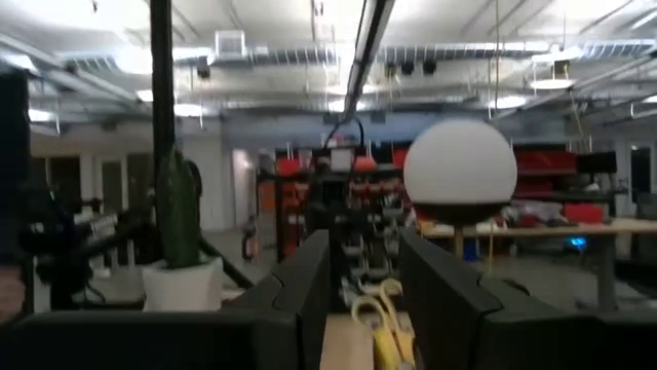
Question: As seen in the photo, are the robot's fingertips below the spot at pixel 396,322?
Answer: no

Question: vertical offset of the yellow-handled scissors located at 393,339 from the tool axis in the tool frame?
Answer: 245 mm down

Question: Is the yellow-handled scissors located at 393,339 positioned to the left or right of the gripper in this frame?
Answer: right

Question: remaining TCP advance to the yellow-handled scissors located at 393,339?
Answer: 201 mm

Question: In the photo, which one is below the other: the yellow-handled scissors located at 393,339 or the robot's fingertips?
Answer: the yellow-handled scissors located at 393,339

